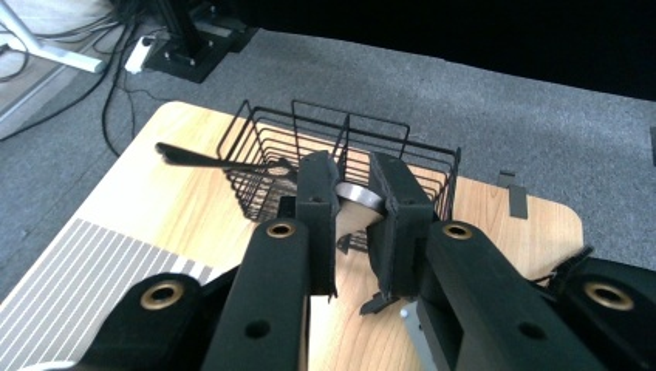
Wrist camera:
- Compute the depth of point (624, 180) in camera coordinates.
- I'd say 114.6 cm.
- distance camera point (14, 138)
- Close to 133.5 cm.
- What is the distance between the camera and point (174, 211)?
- Close to 41.8 cm.
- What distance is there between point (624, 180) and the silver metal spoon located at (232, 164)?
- It's about 139.2 cm.
